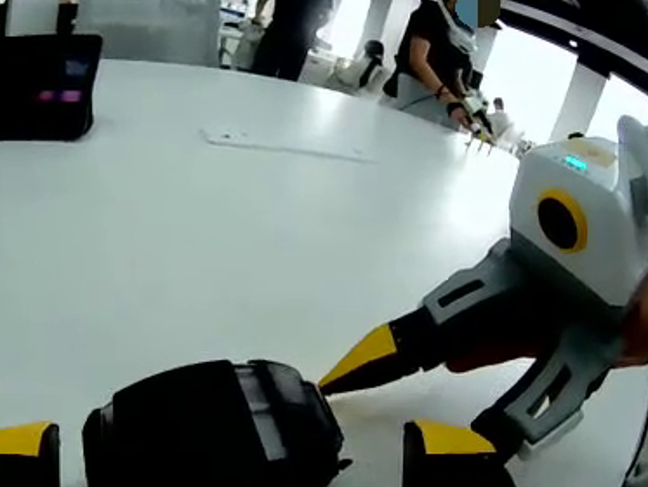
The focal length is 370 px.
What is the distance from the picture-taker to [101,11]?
790mm

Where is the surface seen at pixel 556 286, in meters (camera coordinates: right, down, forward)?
(0.111, 0.018, 0.146)

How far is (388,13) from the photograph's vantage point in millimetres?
4997

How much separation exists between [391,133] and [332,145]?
36.3 cm

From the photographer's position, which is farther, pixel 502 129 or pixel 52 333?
pixel 502 129

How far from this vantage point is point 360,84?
3.014 metres

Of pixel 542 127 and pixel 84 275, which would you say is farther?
pixel 542 127

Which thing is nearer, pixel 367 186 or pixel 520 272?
pixel 520 272

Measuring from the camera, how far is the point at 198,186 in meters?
0.363

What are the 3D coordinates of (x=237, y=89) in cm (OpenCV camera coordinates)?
(-19.4, -37.2, 81.1)

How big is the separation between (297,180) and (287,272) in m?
0.194

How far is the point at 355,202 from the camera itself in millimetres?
466

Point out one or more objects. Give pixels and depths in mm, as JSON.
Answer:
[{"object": "case", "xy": [211, 444], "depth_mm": 78}]

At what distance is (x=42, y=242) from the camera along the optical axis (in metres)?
0.220

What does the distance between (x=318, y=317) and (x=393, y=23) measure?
20.243ft

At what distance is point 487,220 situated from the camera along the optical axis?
2.087ft

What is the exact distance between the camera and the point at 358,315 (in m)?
0.286

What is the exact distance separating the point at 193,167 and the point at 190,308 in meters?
0.221
